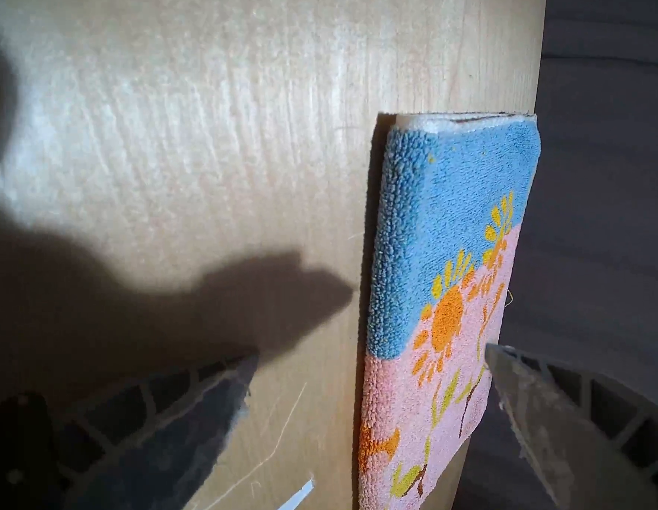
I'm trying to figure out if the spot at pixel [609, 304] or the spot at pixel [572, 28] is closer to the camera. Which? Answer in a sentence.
Comparing the spot at pixel [609, 304] and the spot at pixel [572, 28], the smaller distance from the camera belongs to the spot at pixel [572, 28].
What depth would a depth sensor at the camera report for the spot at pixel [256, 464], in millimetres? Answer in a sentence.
The spot at pixel [256, 464] lies at roughly 137 millimeters from the camera.
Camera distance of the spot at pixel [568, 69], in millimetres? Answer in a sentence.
The depth at the spot at pixel [568, 69] is 688 millimeters.
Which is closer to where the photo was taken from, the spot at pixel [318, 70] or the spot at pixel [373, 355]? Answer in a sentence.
In this photo, of the spot at pixel [318, 70] and the spot at pixel [373, 355], the one closer to the camera is the spot at pixel [318, 70].
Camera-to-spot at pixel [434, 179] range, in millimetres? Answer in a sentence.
From the lens, the spot at pixel [434, 179] is about 157 millimeters away.
